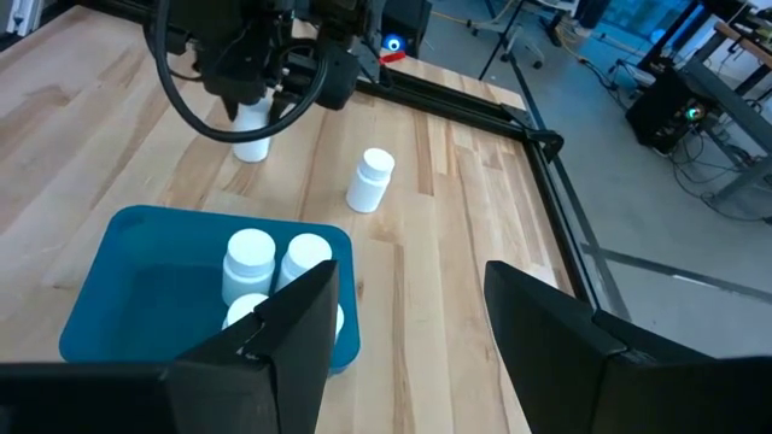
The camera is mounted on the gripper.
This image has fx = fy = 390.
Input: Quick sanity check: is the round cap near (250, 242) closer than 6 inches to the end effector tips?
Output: no
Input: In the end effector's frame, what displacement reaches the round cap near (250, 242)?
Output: left 4.6 inches, down 2.9 inches and forward 7.3 inches
